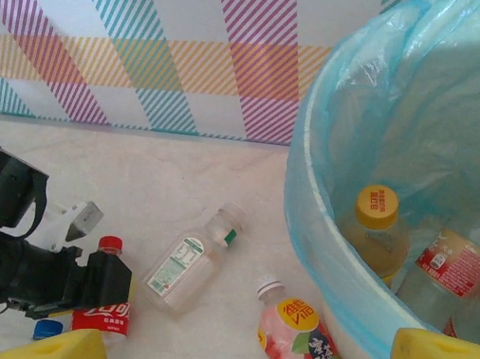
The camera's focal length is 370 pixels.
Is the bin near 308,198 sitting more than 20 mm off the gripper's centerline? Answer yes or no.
Yes

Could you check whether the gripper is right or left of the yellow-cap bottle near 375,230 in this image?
left

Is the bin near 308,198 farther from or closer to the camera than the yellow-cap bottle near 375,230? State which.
closer

